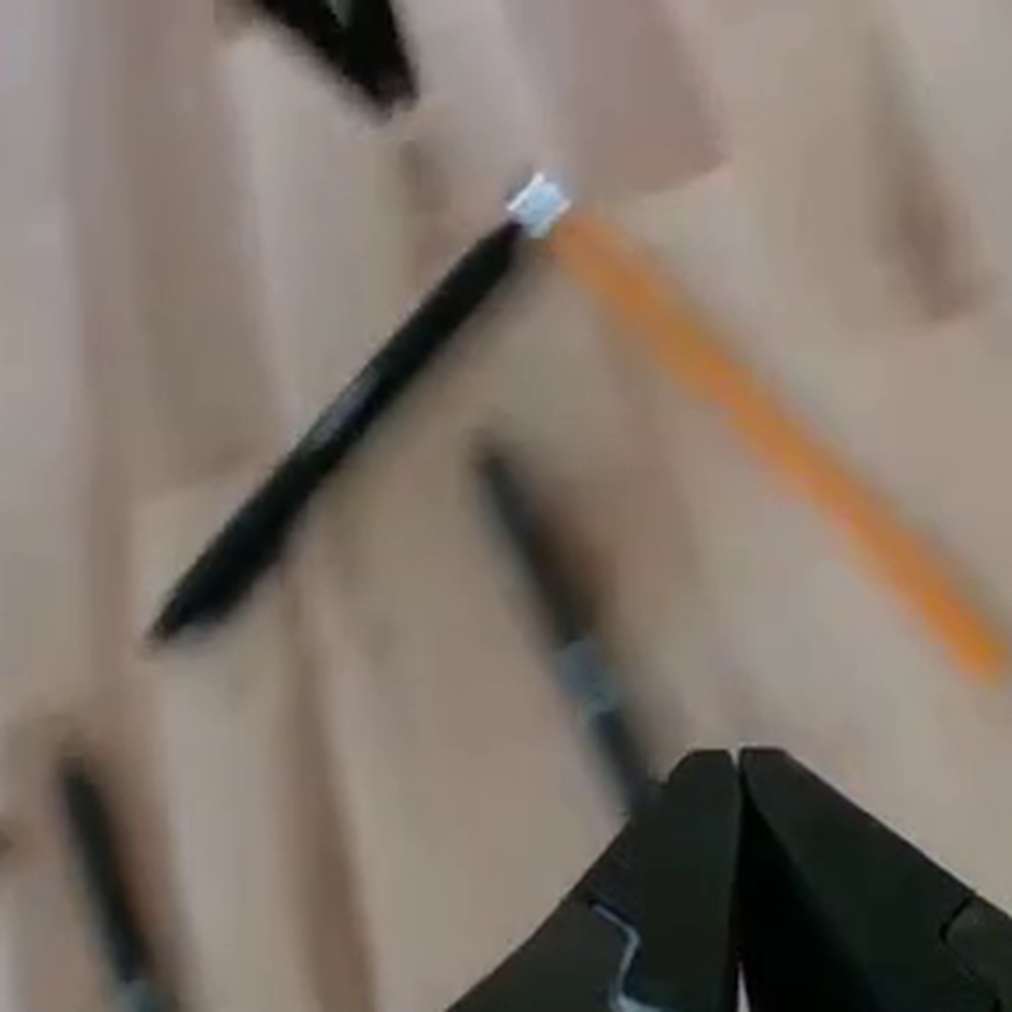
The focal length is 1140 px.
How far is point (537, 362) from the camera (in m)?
0.29
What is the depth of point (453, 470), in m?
0.28
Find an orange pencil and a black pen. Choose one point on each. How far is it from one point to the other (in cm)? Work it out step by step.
Orange pencil: at (618, 274), depth ~ 29.1 cm
Black pen: at (243, 551), depth ~ 27.9 cm
Difference in the image plane ~ 11.6 cm
Depth difference = 29.1 - 27.9 = 1.2 cm
Straight-line distance = sqrt(difference in the image plane**2 + depth difference**2) = sqrt(11.6**2 + 1.2**2) = 11.7 cm
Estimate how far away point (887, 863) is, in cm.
7.9
